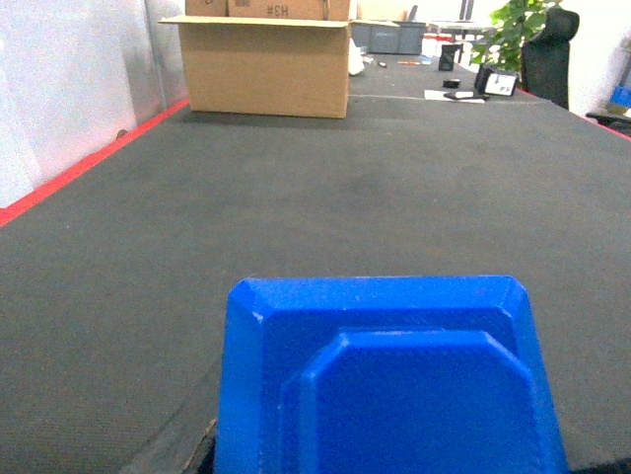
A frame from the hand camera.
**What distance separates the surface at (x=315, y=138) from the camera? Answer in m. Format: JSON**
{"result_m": 0.983}

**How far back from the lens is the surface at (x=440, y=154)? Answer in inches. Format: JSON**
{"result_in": 35.8}

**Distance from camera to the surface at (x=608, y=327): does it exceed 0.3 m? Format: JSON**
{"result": true}

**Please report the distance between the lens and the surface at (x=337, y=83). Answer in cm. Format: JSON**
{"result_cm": 109.5}

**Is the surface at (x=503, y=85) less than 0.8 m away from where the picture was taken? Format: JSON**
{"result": false}

